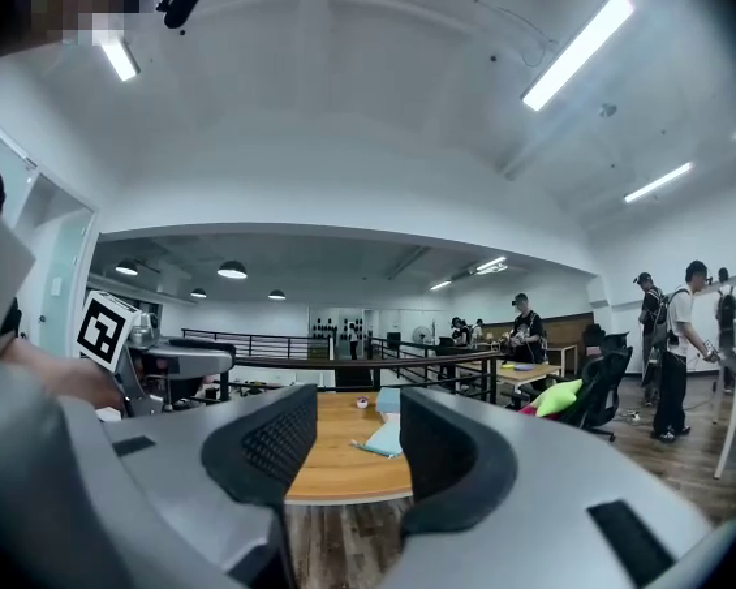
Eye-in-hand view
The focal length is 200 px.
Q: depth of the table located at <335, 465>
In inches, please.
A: It's about 21.7 in away.
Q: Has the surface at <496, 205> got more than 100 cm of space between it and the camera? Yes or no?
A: Yes.
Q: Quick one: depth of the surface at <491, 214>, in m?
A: 2.114 m.
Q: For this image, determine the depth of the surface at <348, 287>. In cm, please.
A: I'd say 660.0 cm.
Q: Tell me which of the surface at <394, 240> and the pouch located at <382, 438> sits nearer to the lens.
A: Going with the pouch located at <382, 438>.
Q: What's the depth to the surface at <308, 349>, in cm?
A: Maybe 665.9 cm.
